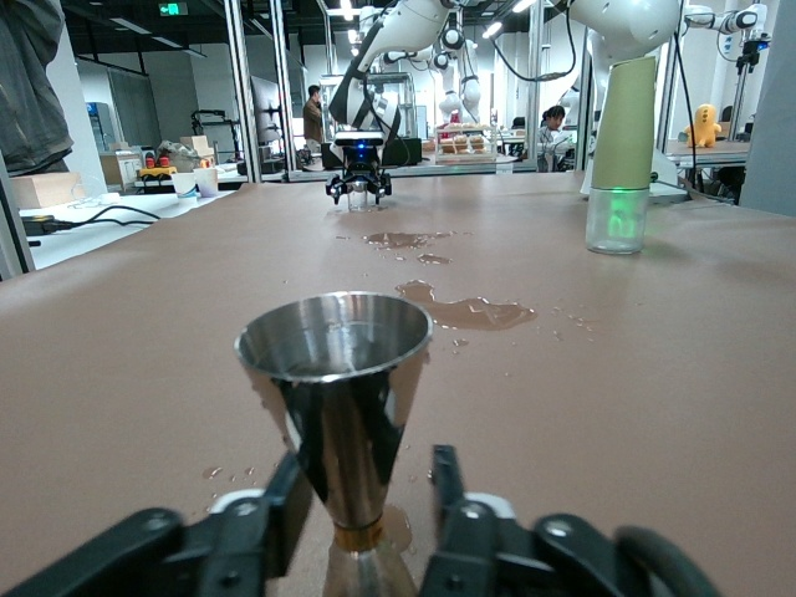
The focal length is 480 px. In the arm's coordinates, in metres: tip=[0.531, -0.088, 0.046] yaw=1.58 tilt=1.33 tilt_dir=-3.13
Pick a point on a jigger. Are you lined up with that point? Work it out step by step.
Jigger: at (332, 361)
Where the gripper would land if it went straight down: (382, 594)
Error right in the picture ≈ -0.003 m
Error up in the picture ≈ -0.026 m, ignoring height (the point only appears above the landing spot because of the viewpoint)
Picture right, in the arm's axes = (cos(yaw), sin(yaw)) = (cos(1.58), sin(1.58)) = (-0.009, 1.000)
Picture up, in the arm's axes = (-sin(yaw), cos(yaw)) = (-1.000, -0.009)
Move = error right × picture right + error up × picture up = -0.003 × (-0.009, 1.000) + (-0.026) × (-1.000, -0.009) = (0.026, -0.003) m
Goal = tip + move = (0.531, -0.088) + (0.026, -0.003) = (0.557, -0.091) m
Distance to move = √(0.026² + (-0.003)²) = 0.026 m
Lined up (within 0.02 m)? 0.026 ≥ 0.02, so no
